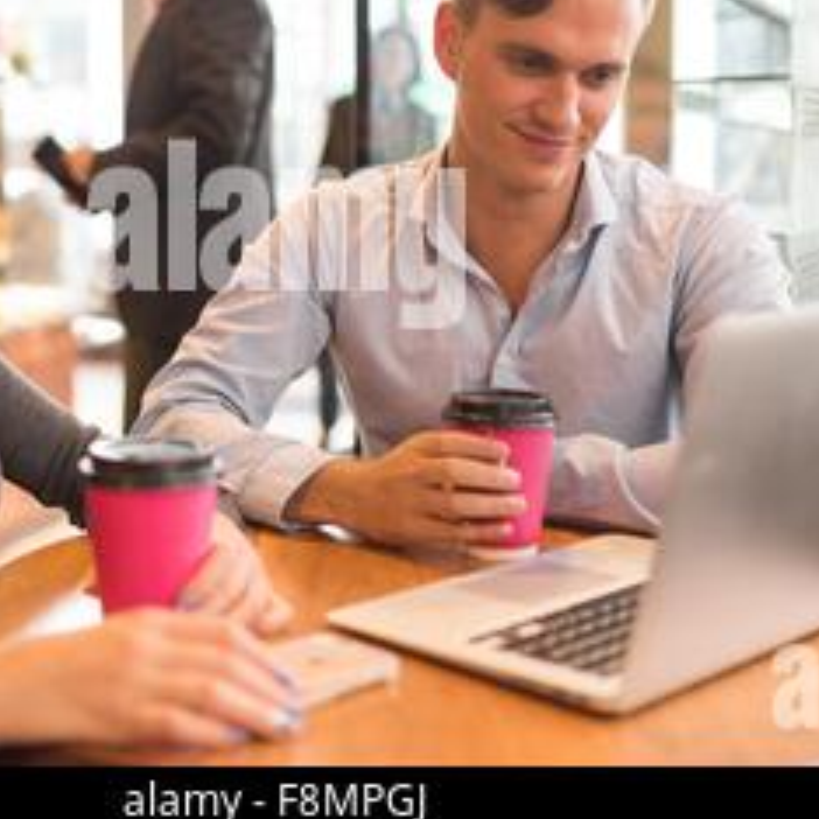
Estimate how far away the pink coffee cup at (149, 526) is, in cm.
99.7
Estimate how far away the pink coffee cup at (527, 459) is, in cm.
119.0
